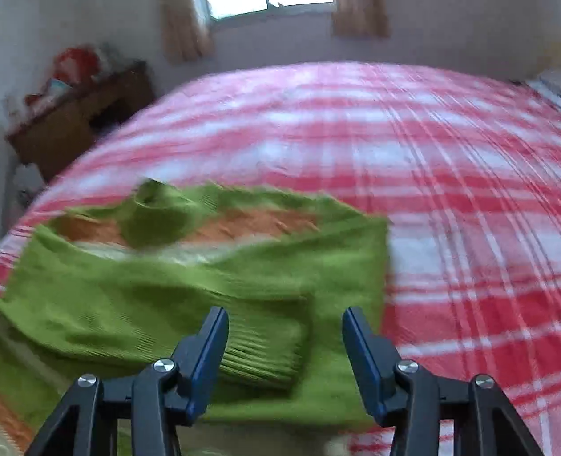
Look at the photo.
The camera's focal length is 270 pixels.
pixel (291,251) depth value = 20.2 centimetres
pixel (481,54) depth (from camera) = 127.1 centimetres
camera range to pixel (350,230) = 20.5 centimetres
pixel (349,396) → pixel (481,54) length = 227.9 centimetres
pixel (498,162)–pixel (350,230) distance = 27.8 centimetres
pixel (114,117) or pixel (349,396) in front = pixel (349,396)
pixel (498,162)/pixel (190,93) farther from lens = pixel (190,93)
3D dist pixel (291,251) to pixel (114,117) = 226.2 centimetres
